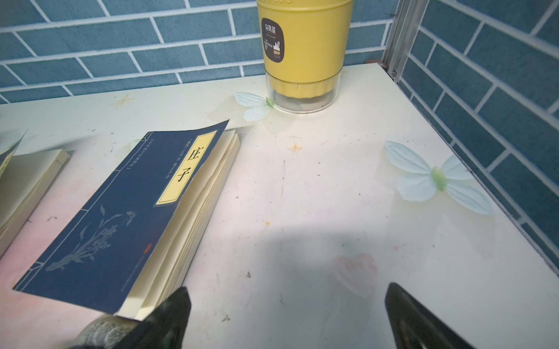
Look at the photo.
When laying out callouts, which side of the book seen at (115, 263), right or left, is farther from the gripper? left
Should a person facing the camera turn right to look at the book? yes
